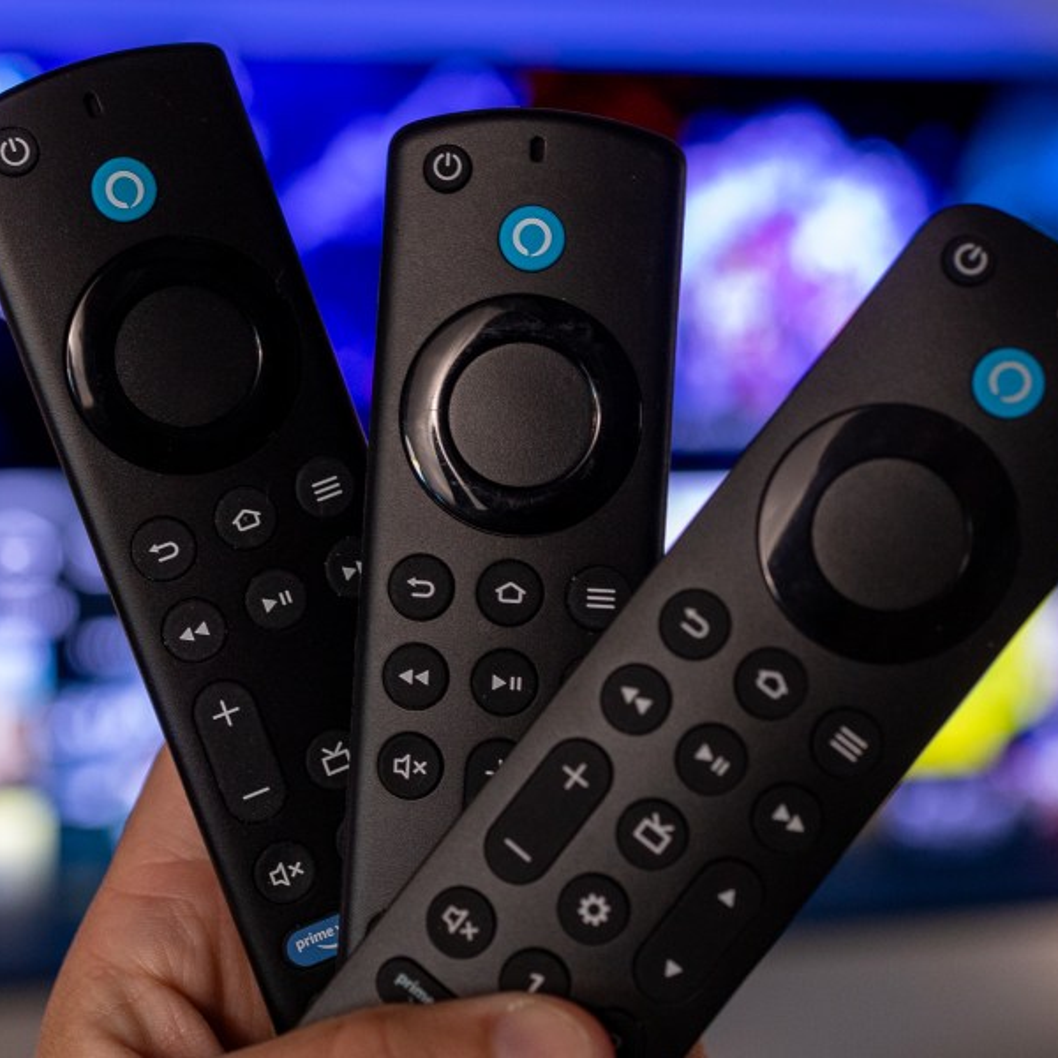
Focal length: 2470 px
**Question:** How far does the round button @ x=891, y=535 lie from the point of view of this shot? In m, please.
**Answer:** 0.303m.

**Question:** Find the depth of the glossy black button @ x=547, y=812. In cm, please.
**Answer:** 30.4cm.

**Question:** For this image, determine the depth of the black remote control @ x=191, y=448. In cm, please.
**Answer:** 33.3cm.

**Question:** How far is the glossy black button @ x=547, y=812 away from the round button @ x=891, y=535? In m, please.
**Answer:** 0.054m.

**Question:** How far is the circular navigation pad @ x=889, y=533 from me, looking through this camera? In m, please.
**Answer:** 0.303m.

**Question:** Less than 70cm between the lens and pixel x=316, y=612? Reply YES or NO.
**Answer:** YES.

